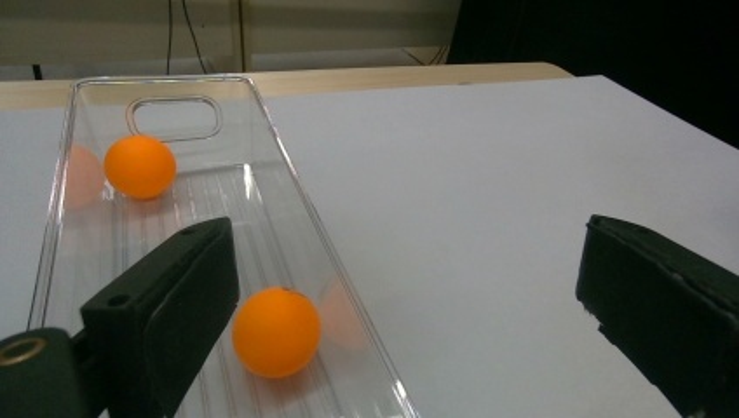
The width across the orange ball seen at (276, 337) works out to 3.8 centimeters.
